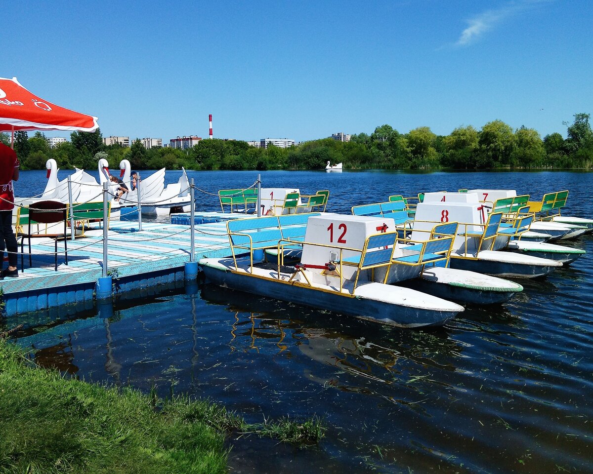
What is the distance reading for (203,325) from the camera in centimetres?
889

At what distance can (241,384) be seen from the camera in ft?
21.1

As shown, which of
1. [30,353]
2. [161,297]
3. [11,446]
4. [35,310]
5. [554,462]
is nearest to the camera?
[11,446]

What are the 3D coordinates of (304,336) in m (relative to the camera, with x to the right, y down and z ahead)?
(0.13, 1.66, 8.21)

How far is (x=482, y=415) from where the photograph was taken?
564 centimetres

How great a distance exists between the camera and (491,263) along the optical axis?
1162 centimetres

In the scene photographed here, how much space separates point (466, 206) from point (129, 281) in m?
8.10

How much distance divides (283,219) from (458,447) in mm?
8112

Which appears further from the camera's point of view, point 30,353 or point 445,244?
point 445,244

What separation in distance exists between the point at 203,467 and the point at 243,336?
4.14 metres

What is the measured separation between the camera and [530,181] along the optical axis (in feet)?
161

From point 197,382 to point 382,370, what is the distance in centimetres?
252

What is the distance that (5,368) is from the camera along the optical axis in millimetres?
5746

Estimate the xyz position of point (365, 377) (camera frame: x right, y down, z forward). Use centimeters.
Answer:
(93, 189, 667)

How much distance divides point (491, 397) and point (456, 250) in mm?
6555

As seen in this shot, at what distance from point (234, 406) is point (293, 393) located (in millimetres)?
779

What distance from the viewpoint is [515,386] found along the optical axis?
6.39m

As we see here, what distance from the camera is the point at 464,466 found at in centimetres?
466

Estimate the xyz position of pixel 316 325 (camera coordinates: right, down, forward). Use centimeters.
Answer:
(34, 155, 875)

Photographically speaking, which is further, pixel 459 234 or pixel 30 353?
pixel 459 234

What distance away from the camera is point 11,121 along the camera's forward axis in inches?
304

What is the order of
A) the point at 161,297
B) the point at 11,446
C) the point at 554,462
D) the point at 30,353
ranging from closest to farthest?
1. the point at 11,446
2. the point at 554,462
3. the point at 30,353
4. the point at 161,297

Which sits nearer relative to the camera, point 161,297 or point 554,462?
point 554,462
